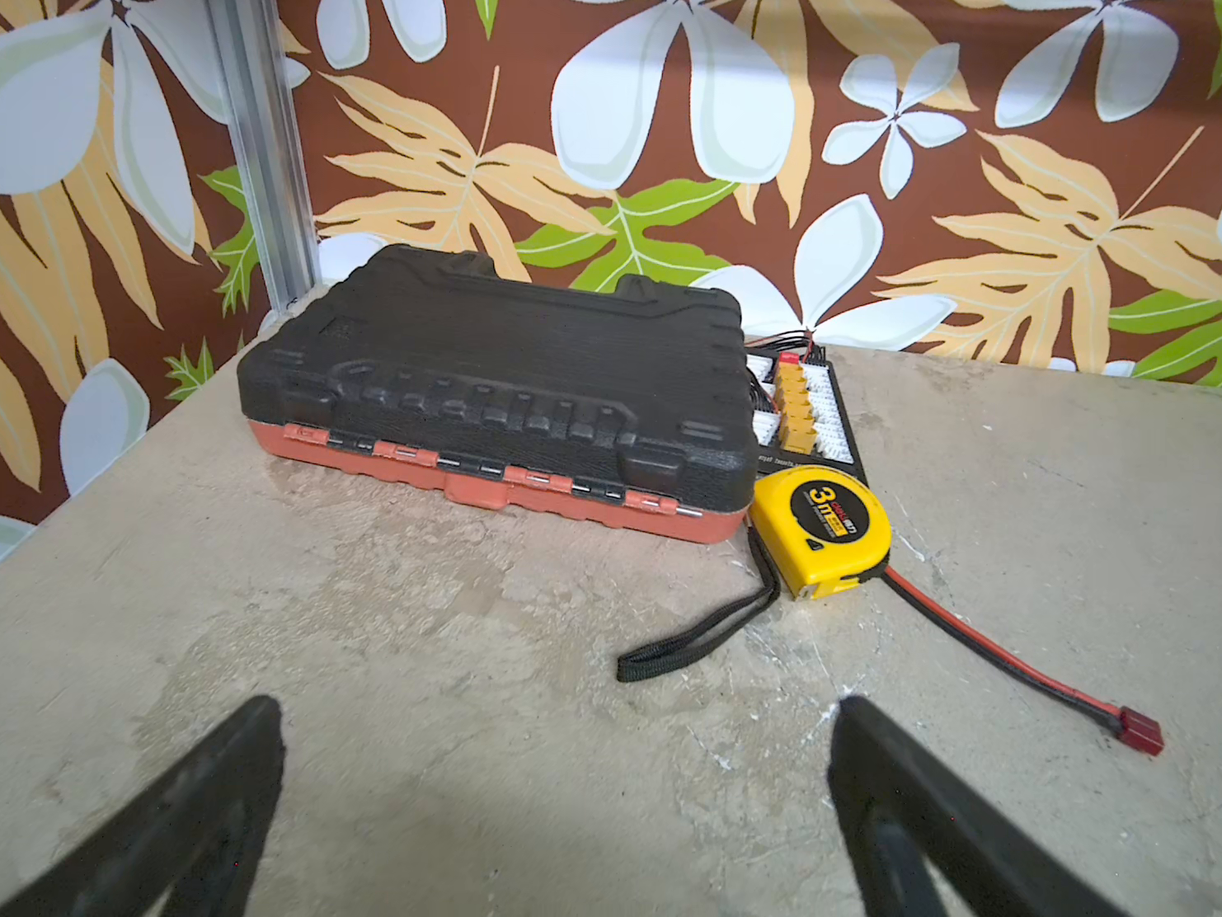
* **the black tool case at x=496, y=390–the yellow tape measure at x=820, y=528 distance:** 165 millimetres
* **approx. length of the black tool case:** 258 millimetres
